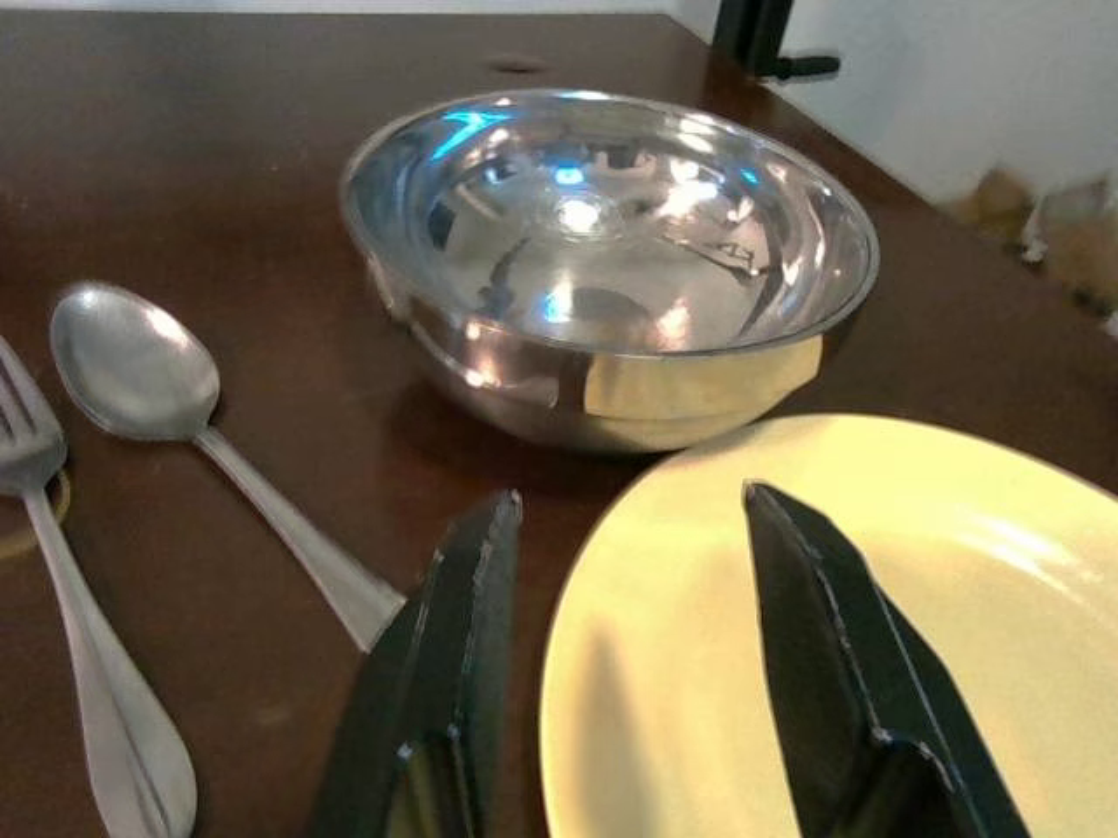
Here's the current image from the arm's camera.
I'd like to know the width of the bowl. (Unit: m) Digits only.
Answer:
0.141
